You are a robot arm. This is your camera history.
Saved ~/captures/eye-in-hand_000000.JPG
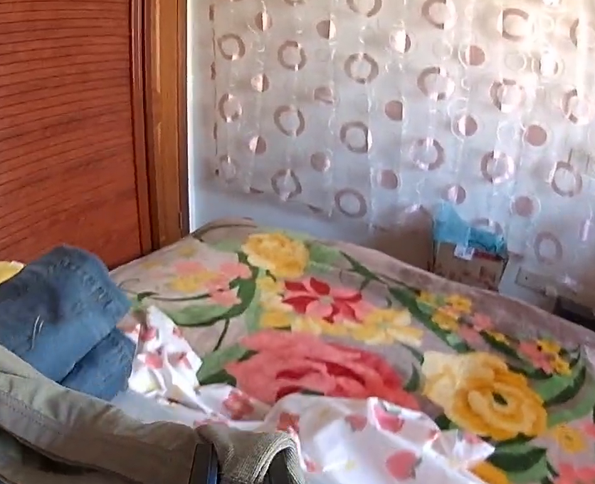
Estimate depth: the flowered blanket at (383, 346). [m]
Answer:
0.88 metres
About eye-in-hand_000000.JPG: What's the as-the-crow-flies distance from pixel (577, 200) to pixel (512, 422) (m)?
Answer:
1.50 metres
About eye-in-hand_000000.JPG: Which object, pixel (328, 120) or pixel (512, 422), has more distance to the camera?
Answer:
Pixel (328, 120)
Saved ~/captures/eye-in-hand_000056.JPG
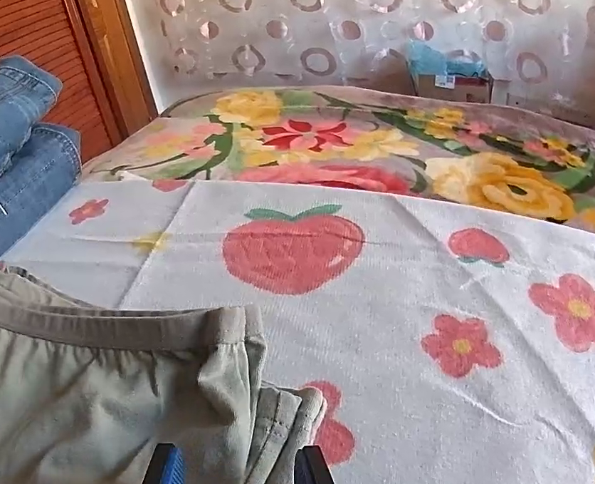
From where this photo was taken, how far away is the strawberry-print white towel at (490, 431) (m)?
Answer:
0.16 metres
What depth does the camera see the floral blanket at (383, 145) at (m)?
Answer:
0.94 metres
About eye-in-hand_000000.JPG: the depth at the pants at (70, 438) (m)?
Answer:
0.14 metres
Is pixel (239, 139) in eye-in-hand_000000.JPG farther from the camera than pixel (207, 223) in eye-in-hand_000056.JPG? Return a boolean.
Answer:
True
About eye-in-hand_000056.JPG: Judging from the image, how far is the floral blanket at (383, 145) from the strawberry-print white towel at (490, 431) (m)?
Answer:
0.84 metres
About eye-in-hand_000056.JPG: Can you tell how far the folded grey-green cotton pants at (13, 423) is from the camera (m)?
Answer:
0.15 metres
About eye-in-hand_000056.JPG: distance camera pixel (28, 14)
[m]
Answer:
0.88 metres
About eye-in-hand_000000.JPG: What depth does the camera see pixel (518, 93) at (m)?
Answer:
1.76 metres
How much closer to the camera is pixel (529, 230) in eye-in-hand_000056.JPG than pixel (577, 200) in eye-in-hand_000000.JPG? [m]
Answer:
1.51 metres
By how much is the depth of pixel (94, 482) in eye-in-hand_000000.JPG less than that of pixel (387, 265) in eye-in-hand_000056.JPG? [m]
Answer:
0.11 metres
